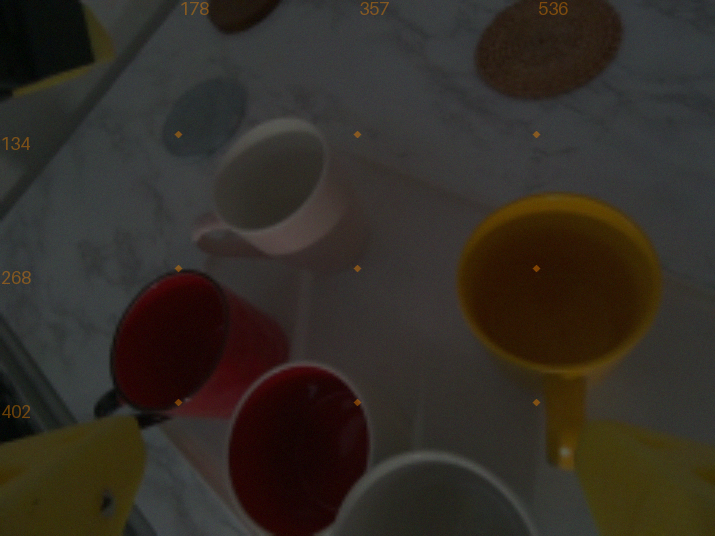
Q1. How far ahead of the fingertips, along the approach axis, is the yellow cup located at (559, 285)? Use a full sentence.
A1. Measured along the approach axis, the fingertips are short of the yellow cup located at (559, 285) by 17.2cm.

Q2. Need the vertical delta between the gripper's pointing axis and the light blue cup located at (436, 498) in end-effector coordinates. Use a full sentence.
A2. In the gripper frame, the vertical correction needed to align with the light blue cup located at (436, 498) is 14.9cm down.

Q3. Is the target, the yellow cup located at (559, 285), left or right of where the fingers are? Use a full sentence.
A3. In this image, the yellow cup located at (559, 285) sits on the gripper's right.

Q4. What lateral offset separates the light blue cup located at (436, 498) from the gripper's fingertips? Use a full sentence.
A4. To be in line with the light blue cup located at (436, 498), the fingertips should slide 4.3cm to the right.

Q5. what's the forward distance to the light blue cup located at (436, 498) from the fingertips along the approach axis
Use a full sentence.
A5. Along the tool axis, the light blue cup located at (436, 498) sits beyond the tool tip by 10.3cm.

